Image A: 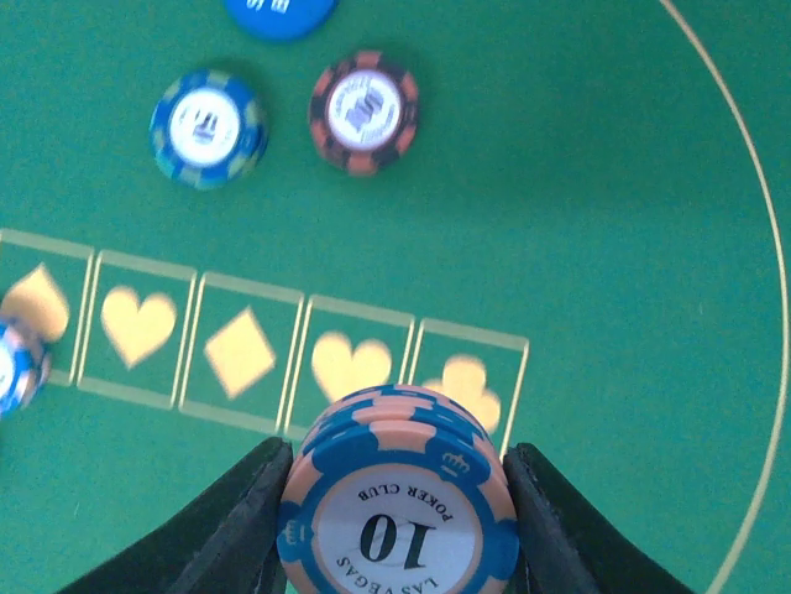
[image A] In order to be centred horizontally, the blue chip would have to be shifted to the right.
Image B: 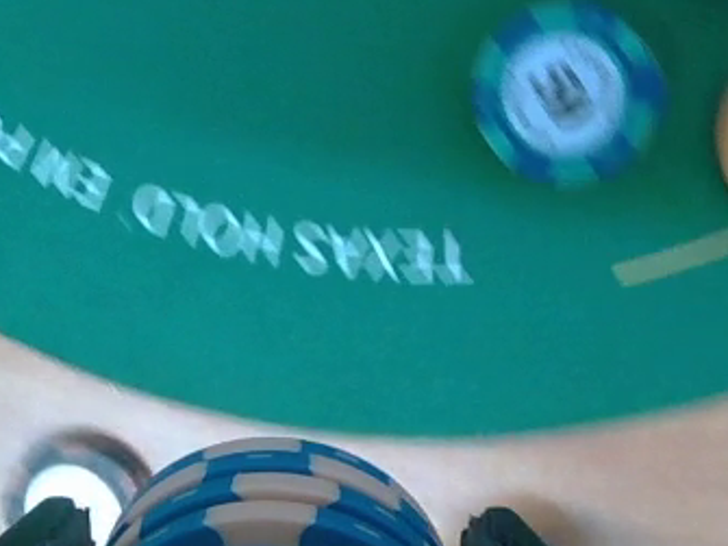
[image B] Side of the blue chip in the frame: right.
